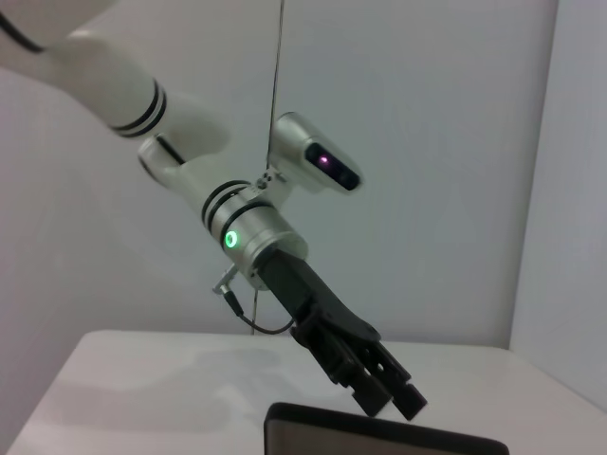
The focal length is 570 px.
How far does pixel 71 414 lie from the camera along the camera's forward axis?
0.541m

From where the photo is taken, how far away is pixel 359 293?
2.685 feet

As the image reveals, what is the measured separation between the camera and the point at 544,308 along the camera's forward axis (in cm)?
80.1

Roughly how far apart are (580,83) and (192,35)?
20.17 inches

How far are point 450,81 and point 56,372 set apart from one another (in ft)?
2.177

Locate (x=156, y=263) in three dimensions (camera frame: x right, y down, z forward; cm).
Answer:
(-20.5, 4.5, 76.9)

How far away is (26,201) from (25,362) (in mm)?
214

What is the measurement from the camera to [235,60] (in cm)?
74.9

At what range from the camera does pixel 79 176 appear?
0.740 metres

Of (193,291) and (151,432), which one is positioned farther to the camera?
(193,291)

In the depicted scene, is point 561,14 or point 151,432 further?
point 561,14

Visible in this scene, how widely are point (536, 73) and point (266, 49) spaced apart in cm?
38.0

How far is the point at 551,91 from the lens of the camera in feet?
2.675

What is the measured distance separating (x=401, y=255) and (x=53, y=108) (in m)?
0.498

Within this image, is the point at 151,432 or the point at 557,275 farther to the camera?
the point at 557,275

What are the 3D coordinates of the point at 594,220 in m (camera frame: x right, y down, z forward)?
(0.358, -0.012, 0.732)

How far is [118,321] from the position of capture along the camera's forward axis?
773 mm

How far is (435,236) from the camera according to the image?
2.702 feet

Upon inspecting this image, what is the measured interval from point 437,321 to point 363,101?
1.099ft

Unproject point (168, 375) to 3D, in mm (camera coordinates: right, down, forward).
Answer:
(-157, 162, 640)

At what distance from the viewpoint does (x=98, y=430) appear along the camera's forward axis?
52.1cm
